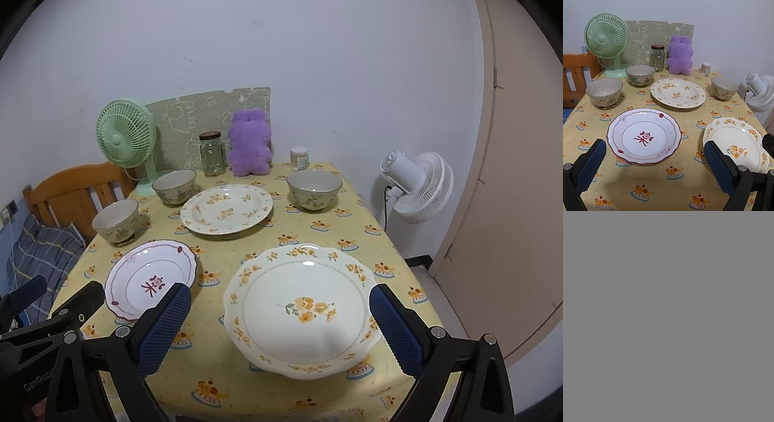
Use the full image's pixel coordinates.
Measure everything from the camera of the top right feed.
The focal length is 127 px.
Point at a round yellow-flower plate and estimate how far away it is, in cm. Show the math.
Location: (678, 92)
Edges: (650, 88), (705, 97)
Apparent size = sqrt((705 - 650)**2 + (97 - 88)**2) = 56 px
Actual size ~ 20.5 cm
Distance from the camera = focal length * actual size / apparent size = 127 * 20.5 / 56 = 46.5 cm
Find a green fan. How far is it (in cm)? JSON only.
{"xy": [607, 41], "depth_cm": 45.4}
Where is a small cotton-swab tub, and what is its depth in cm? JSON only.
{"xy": [706, 68], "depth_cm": 65.6}
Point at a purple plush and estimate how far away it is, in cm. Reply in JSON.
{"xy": [680, 56], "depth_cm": 61.7}
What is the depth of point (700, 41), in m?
0.66
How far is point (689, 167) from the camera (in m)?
0.25
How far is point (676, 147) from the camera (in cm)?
26.1
